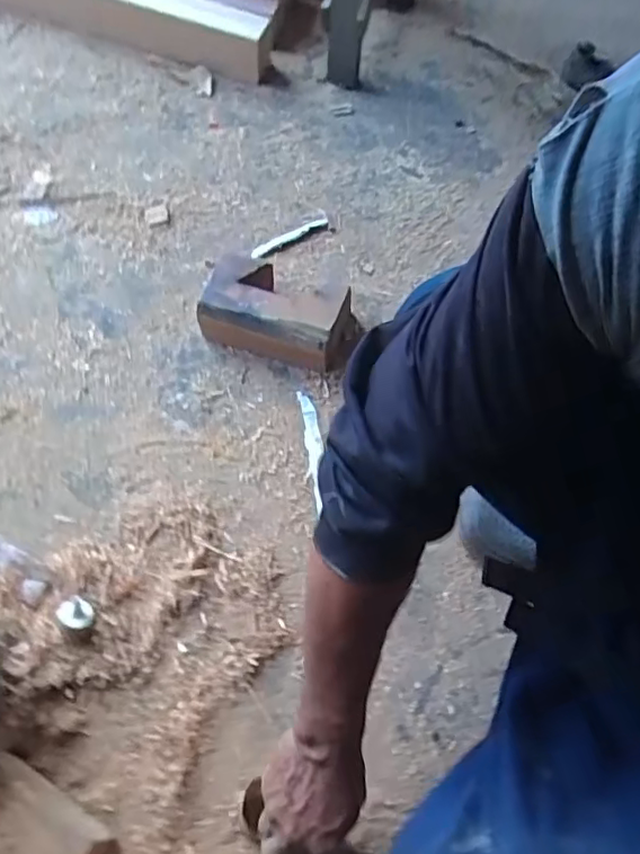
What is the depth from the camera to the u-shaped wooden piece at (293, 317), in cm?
81.8
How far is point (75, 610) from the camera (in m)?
0.629
